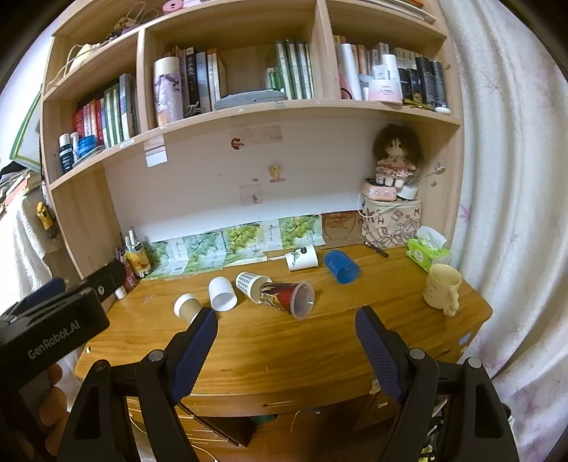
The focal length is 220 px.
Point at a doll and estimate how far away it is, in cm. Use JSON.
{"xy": [397, 151], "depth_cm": 59.8}
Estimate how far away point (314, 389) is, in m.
0.345
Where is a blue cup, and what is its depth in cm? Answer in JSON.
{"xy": [342, 267], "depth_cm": 55.8}
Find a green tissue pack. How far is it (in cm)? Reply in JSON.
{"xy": [421, 251], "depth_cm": 57.3}
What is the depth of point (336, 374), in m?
0.348
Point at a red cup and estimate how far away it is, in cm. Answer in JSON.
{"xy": [294, 299], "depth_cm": 44.2}
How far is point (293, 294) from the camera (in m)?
0.447
